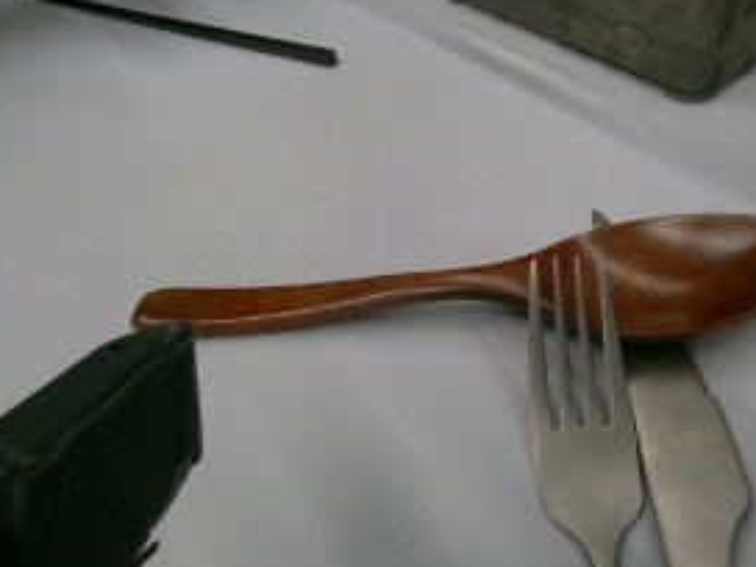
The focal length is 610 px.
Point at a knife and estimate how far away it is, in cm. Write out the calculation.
Position in the image: (696, 482)
Opposite edges: (648, 494), (743, 473)
Size in the image = sqrt((743 - 648)^2 + (494 - 473)^2) = 97 px
True size ≈ 2.1 cm
Distance from the camera = focal length * true size / size in the image = 610 * 2.1 / 97 = 13.2 cm
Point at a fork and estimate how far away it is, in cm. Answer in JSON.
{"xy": [582, 440], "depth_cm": 14.0}
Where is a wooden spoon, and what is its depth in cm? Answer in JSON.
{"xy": [701, 268], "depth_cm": 14.5}
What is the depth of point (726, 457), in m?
0.134
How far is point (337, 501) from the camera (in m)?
0.141
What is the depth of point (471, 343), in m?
0.164
